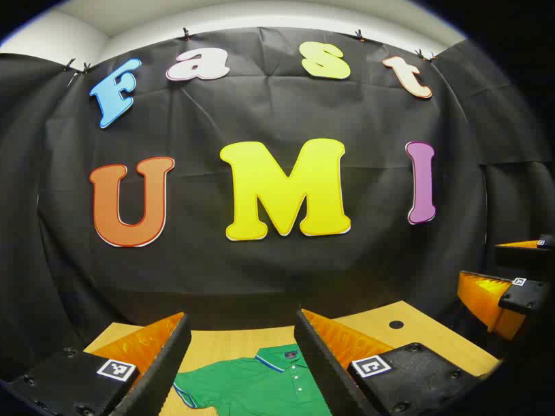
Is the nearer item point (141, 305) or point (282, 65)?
point (141, 305)

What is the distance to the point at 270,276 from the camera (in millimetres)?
576

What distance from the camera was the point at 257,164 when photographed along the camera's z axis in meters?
0.602

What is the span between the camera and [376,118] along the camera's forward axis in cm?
62.1

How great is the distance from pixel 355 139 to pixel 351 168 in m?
0.113

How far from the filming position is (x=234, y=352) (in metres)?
0.460

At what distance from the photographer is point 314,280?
59.7cm

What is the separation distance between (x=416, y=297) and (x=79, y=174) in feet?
4.296

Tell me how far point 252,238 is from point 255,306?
0.753 ft

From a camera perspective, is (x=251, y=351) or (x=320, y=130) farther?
(x=320, y=130)

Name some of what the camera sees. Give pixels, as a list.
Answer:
- green shirt (261,405)

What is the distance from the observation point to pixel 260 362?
16.34 inches

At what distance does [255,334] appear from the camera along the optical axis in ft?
1.820

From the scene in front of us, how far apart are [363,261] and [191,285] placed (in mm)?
515

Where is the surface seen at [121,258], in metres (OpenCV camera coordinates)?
(-0.462, 0.165, 0.512)

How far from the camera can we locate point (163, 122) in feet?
1.925

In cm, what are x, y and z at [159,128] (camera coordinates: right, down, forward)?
(-36.4, -30.3, 58.4)
